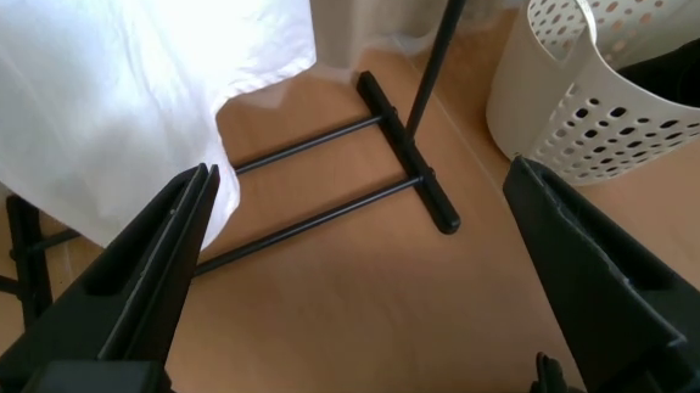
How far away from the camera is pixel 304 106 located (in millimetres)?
903

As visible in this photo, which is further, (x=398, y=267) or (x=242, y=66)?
(x=398, y=267)

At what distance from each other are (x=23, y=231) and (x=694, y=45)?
115.2 cm

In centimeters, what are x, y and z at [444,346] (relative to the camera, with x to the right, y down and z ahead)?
(16.5, 26.1, 70.4)

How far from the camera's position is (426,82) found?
641 millimetres

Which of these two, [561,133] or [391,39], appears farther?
[391,39]

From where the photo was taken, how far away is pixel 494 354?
70.3cm

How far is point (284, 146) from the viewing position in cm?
85.4

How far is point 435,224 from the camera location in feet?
2.61

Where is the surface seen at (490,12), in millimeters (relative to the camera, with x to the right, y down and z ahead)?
(354, -466, 1014)

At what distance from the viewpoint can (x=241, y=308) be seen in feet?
2.34

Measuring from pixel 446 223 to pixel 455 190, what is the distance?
0.307 feet

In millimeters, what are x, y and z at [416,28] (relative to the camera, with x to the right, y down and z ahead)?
(158, -399, 946)

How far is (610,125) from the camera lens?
1.987 ft

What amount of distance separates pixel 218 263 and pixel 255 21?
452 mm

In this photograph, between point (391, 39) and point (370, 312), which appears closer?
point (370, 312)

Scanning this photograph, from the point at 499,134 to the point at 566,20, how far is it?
28.1 centimetres

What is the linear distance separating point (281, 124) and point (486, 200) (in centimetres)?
46.3

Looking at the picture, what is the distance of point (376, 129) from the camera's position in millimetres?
880

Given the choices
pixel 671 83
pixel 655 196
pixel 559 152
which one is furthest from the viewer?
pixel 655 196

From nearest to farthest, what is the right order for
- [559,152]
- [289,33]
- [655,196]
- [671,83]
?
[289,33] → [671,83] → [559,152] → [655,196]

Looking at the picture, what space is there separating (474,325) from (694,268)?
453 mm

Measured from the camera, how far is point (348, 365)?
68.4 centimetres
